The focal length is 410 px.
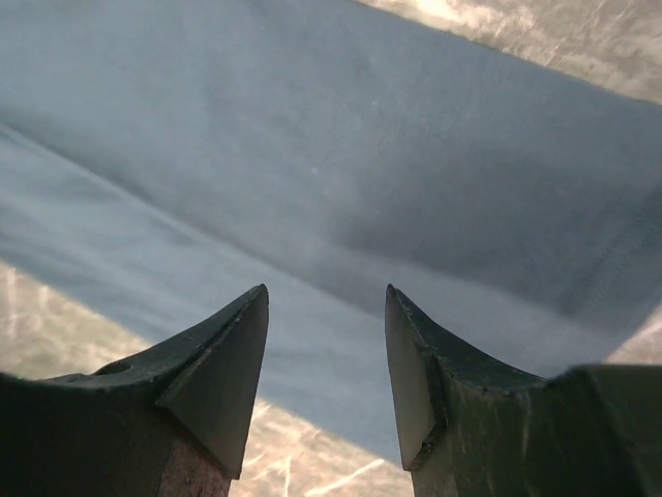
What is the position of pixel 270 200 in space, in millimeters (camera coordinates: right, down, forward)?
(-32, -21, 187)

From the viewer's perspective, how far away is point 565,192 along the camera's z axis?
0.464 feet

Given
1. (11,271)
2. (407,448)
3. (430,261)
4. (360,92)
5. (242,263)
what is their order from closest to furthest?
(407,448), (360,92), (430,261), (242,263), (11,271)

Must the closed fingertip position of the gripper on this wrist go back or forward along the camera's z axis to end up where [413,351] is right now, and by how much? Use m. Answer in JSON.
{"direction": "back", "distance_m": 0.059}

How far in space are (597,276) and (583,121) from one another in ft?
0.197

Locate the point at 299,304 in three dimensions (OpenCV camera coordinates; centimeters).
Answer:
(-2.1, 3.1, 21.4)

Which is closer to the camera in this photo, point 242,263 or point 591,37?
point 591,37

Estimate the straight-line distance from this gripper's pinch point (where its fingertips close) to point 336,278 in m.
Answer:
0.048

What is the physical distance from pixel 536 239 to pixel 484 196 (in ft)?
0.086

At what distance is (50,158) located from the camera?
0.733ft

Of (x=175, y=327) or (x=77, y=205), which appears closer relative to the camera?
(x=77, y=205)

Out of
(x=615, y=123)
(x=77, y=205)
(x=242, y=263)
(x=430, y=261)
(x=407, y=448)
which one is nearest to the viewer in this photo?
(x=407, y=448)

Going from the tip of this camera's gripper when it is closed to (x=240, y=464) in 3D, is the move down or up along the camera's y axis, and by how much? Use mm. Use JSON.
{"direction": "down", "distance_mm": 42}

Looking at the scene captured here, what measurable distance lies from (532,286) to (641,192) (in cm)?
5.1

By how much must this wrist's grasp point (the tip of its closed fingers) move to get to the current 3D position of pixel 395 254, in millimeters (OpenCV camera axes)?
(30, -15, 29)

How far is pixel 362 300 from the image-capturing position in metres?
0.198

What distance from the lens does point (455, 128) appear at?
0.470 feet

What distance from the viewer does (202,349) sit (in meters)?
0.088

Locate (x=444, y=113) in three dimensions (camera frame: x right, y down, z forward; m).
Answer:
(0.037, -0.047, 0.142)

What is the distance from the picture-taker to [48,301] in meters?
0.306

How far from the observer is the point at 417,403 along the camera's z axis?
84 mm

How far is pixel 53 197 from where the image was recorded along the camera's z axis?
24.0cm

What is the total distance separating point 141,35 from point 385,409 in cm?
22.2

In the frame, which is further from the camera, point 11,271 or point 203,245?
point 11,271

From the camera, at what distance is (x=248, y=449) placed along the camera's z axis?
12.39 inches

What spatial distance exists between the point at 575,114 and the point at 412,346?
0.095 m

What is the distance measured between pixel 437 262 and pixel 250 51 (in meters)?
0.113
